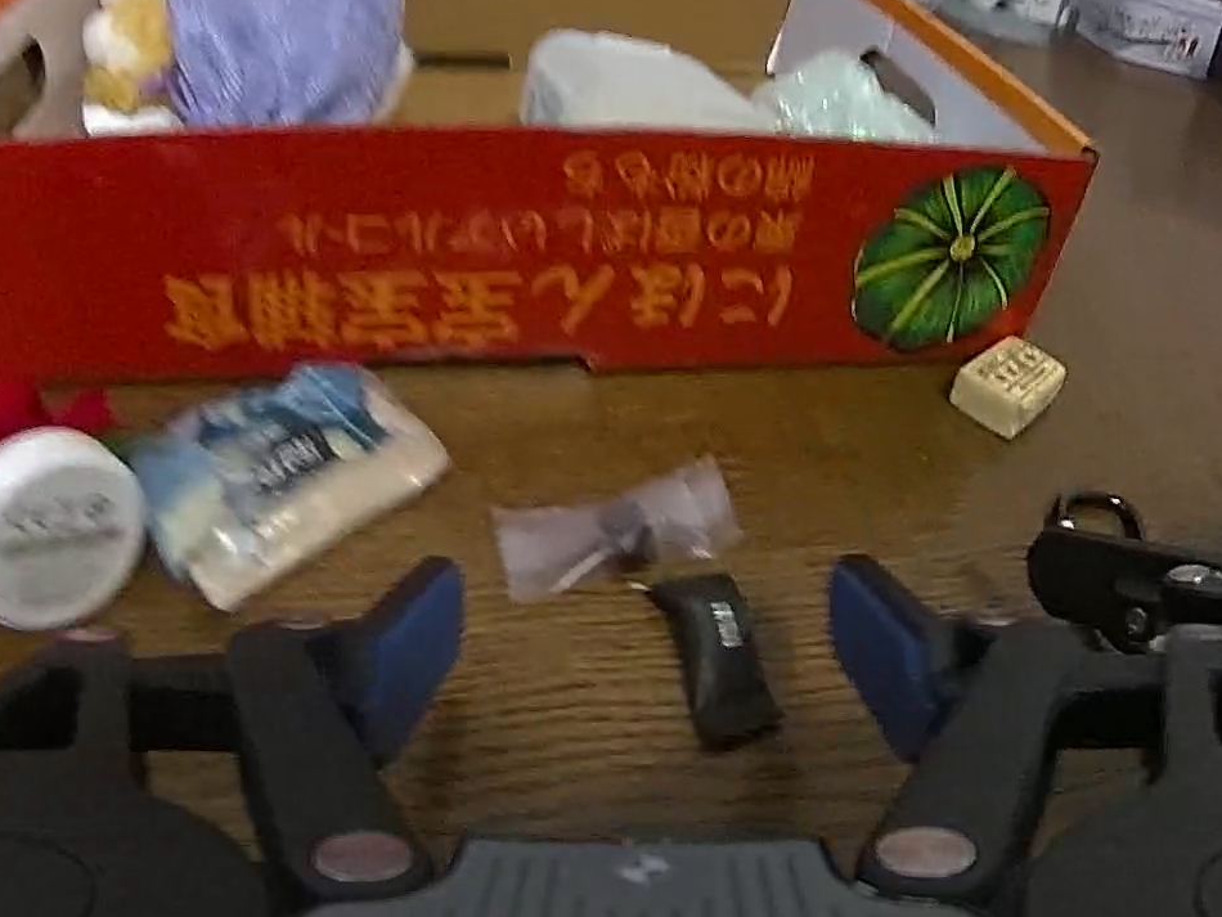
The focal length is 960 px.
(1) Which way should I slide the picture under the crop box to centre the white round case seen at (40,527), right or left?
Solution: right
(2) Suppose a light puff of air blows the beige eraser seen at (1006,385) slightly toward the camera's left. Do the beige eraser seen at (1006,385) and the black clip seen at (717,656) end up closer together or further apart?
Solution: closer together
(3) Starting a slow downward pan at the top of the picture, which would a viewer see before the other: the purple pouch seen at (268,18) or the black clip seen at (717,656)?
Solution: the purple pouch
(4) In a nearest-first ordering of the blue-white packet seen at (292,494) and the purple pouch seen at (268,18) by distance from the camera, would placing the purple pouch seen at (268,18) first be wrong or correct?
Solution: wrong
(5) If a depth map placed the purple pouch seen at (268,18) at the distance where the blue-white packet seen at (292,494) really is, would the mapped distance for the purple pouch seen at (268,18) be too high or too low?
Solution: too low
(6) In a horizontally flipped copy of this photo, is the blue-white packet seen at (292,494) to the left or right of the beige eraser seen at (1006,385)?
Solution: right
